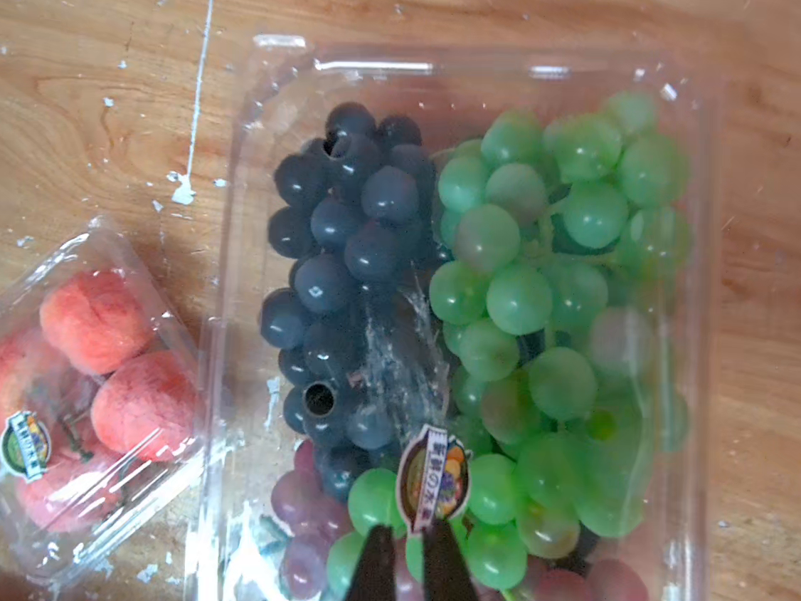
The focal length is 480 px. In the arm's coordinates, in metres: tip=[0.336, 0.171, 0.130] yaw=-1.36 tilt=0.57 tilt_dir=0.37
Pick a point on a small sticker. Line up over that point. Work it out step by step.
Small sticker: at (24, 444)
Spot straight below the gripper: (423, 504)
Error right in the picture ≈ -0.158 m
Error up in the picture ≈ -0.001 m
Picture right, in the arm's axes = (cos(yaw), sin(yaw)) = (cos(-1.36), sin(-1.36)) = (0.209, -0.978)
Picture up, in the arm's axes = (-sin(yaw), cos(yaw)) = (0.978, 0.209)
Move = error right · picture right + error up · picture up = -0.158 · (0.209, -0.978) + (-0.001) · (0.978, 0.209) = (-0.034, 0.154) m
New position = tip + move = (0.336, 0.171) + (-0.034, 0.154) = (0.302, 0.325) m
Distance to move = √((-0.034)² + 0.154²) = 0.158 m
Lined up before the move (within 0.02 m)? 0.158 ≥ 0.02, so no
